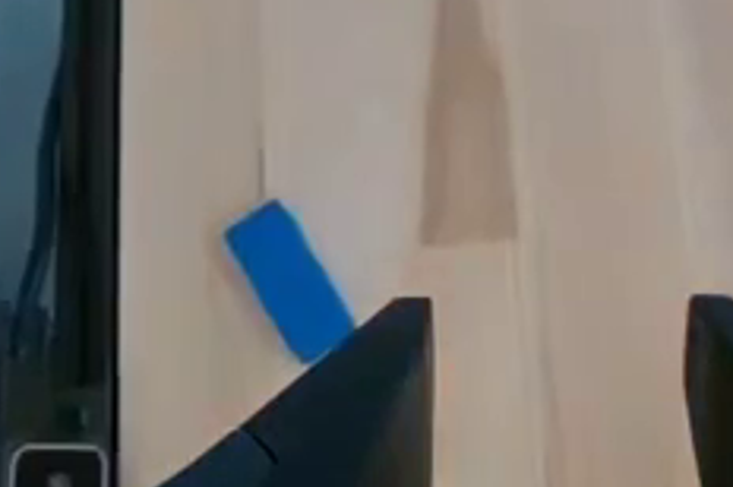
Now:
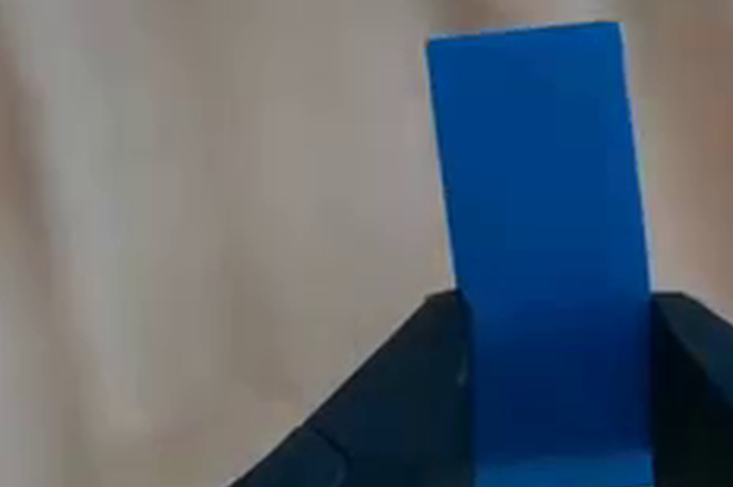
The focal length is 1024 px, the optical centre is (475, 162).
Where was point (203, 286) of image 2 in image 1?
out of view
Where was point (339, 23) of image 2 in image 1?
out of view
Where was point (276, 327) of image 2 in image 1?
out of view
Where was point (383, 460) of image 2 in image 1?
on the gripper
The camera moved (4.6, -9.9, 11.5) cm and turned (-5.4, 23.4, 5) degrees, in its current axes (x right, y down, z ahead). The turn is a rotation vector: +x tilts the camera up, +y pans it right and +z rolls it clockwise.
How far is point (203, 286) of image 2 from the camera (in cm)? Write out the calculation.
In image 1: out of view, so can't triangulate
Estimated depth: about 21.5 cm
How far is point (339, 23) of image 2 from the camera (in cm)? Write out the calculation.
In image 1: out of view, so can't triangulate
Estimated depth: about 23.0 cm
